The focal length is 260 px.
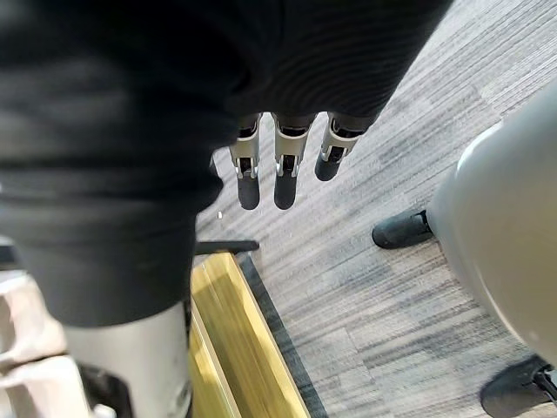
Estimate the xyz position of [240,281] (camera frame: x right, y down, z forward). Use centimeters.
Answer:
(-6.9, 14.3, 59.1)

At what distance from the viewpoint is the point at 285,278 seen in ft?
2.090

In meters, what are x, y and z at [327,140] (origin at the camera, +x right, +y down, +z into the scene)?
(0.031, -0.043, 0.144)

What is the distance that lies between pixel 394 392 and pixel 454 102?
0.564m

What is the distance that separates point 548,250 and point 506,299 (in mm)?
84

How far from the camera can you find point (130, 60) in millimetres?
38

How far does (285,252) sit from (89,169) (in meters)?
0.606

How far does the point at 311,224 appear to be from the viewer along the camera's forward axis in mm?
609

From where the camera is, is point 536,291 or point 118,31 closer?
point 118,31

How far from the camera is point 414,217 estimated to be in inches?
19.16

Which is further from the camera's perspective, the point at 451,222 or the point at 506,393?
the point at 506,393

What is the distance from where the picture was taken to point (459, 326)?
46.6 cm

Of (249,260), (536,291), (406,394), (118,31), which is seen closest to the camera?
(118,31)

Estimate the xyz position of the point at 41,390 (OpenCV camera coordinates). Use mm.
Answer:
(-236, 177, 263)

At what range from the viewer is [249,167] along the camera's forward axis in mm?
155

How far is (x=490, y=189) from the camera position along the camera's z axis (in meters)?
0.103

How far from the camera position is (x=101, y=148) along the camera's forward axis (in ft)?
0.139

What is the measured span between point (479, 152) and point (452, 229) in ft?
0.132

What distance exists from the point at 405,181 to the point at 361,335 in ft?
1.077

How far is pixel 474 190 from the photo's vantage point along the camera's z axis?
0.111 m

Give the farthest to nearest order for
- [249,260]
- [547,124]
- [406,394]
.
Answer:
[249,260], [406,394], [547,124]

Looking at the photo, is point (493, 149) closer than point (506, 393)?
Yes

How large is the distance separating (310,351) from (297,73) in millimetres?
643
